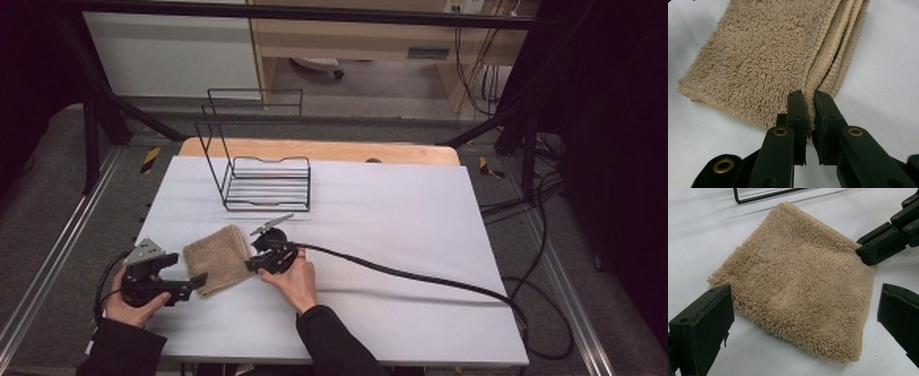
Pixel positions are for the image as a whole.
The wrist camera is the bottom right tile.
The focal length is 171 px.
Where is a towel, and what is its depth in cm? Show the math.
Location: (790, 262)
Edge pixels: (741, 245), (866, 319)
Size in the image = sqrt((866 - 741)^2 + (319 - 245)^2) = 145 px
Real size ≈ 13.0 cm
Distance = focal length * real size / size in the image = 171 * 13.0 / 145 = 15.3 cm
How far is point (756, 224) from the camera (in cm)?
20.6
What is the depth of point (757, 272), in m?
0.149
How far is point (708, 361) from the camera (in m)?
0.070
